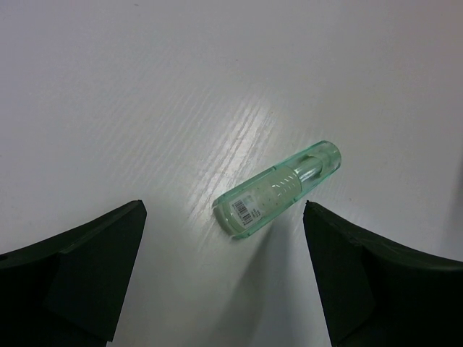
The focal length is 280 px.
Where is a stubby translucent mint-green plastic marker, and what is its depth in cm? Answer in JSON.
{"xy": [278, 189], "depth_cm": 16.0}
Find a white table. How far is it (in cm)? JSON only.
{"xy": [108, 87], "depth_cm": 16.1}
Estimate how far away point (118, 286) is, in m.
0.118
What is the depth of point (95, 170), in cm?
15.1
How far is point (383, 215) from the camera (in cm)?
18.4
